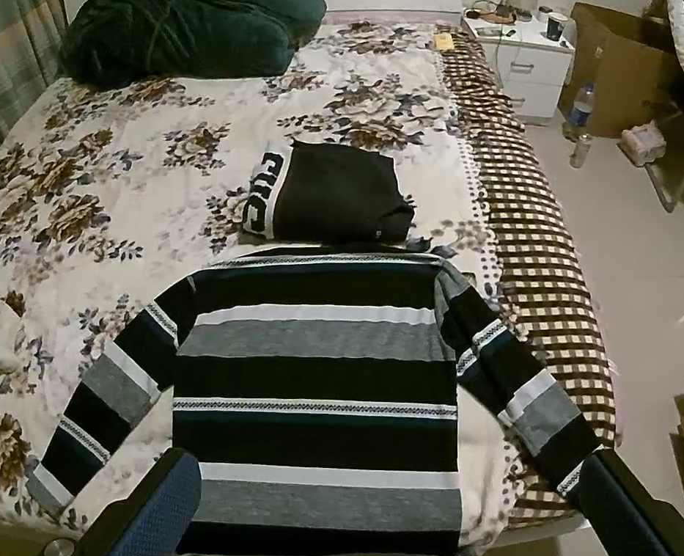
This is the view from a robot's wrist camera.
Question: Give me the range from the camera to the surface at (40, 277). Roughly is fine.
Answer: about 82 centimeters

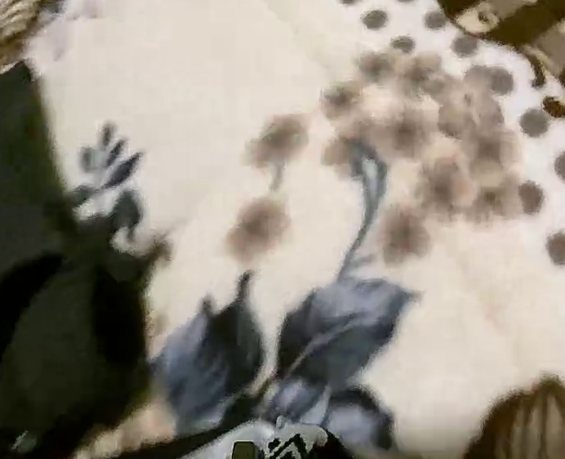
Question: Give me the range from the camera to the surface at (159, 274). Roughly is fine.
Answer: about 22 centimeters

